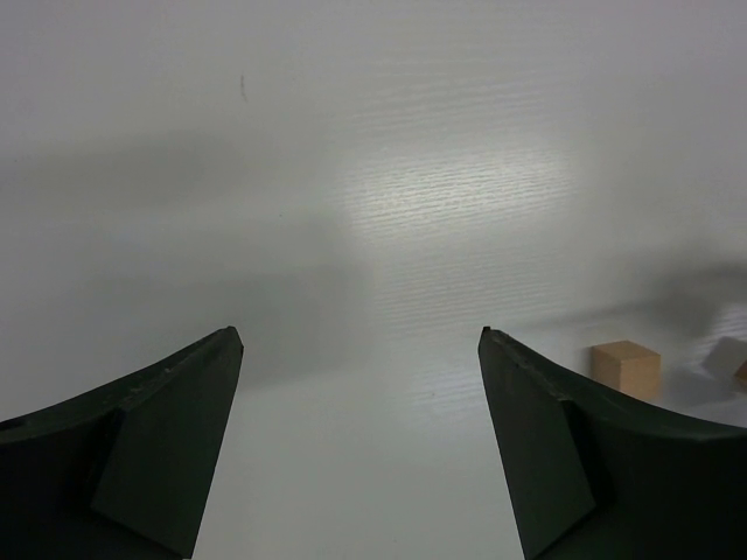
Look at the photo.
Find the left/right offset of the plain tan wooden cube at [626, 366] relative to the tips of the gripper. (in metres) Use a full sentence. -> The left/right gap between the gripper fingers and the plain tan wooden cube at [626, 366] measures 0.165 metres right.
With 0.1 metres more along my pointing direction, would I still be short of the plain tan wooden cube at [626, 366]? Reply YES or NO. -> NO.
